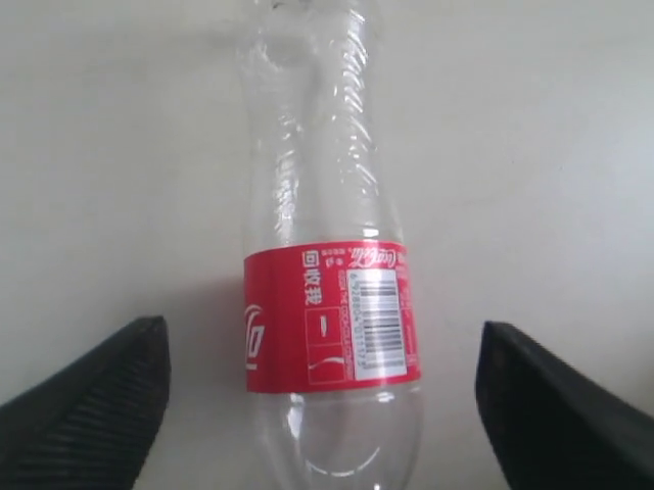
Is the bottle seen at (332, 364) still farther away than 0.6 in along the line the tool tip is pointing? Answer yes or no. Yes.
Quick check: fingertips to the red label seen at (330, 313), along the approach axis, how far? Roughly 1.5 in.
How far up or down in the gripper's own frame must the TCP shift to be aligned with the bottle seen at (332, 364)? 1.0 in down.
